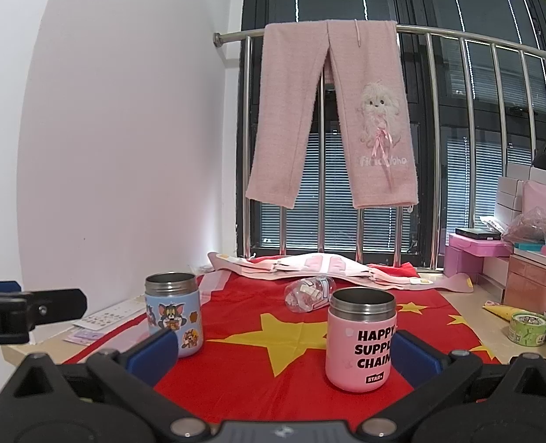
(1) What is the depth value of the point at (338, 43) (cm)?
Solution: The depth is 100.0 cm.
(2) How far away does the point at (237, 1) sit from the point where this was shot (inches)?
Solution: Roughly 48.6 in.
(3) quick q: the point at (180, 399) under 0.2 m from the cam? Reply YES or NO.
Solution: NO.
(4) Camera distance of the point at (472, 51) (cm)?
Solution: Depth: 97.3 cm.
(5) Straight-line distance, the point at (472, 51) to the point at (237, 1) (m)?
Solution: Somewhere around 1.021 m.
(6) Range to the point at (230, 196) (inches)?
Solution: Somewhere near 50.6 in.
